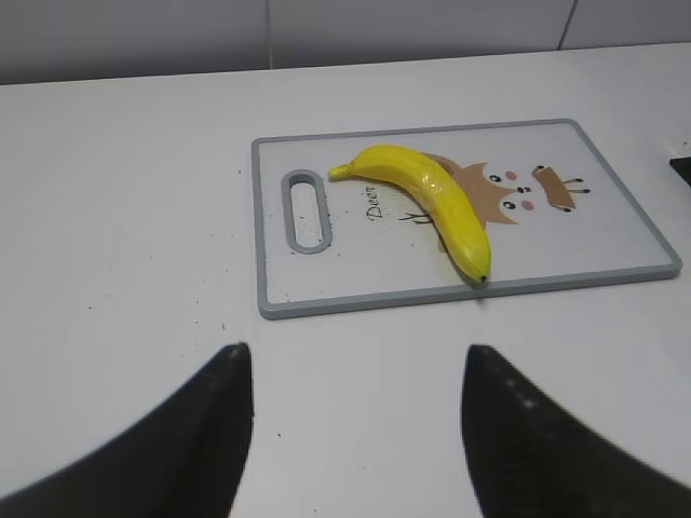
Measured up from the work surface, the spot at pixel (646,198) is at 0 millimeters.
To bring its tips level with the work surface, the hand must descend 231 millimeters.
